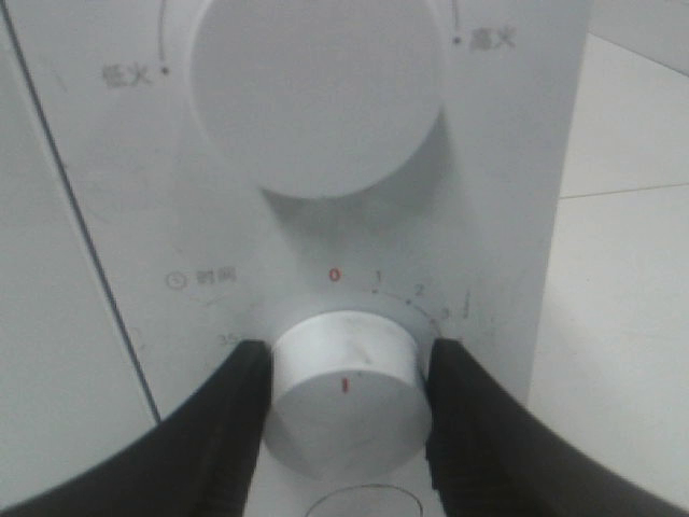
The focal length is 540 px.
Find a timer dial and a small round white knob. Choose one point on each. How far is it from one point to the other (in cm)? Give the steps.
Timer dial: at (342, 353), depth: about 10.8 cm
Small round white knob: at (342, 393), depth: about 10.8 cm
Difference across the image: about 0.8 cm
Depth difference = 10.8 - 10.8 = 0.0 cm
Straight-line distance = sqrt(difference across the image^2 + depth difference^2) = sqrt(0.8^2 + 0.0^2) = 0.8 cm
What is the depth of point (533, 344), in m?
0.129
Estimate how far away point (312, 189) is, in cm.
8.4
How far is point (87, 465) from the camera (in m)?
0.135
